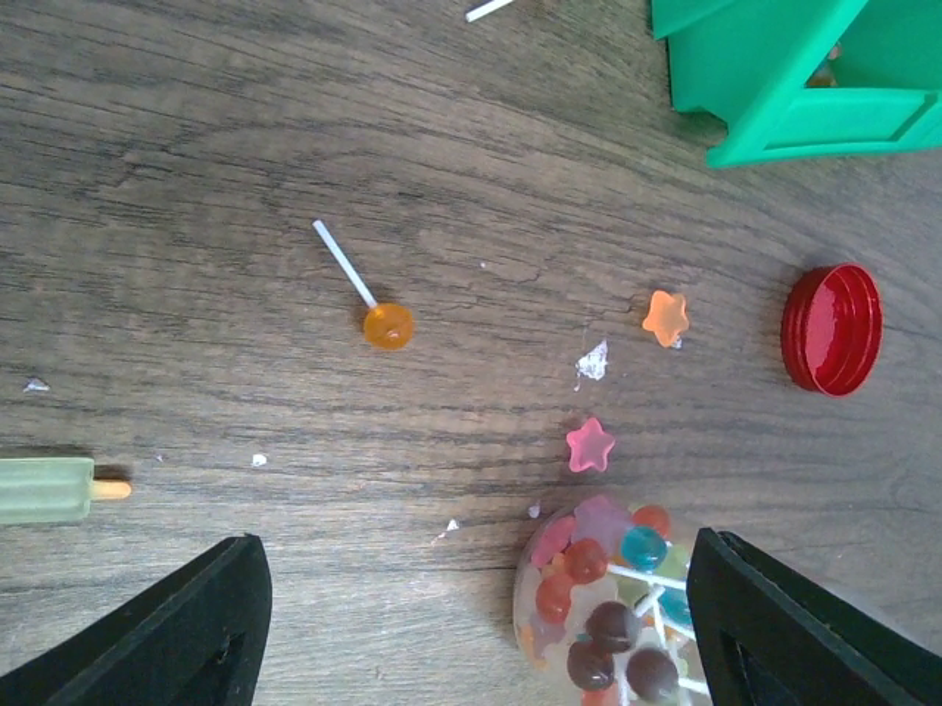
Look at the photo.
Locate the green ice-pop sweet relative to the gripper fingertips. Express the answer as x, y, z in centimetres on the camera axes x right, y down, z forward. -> -10.4, -0.3, 4.1
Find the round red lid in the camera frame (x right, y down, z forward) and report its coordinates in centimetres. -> 18.1, -1.4, 29.2
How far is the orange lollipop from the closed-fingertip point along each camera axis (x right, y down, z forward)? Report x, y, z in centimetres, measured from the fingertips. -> -2.8, -4.4, 7.8
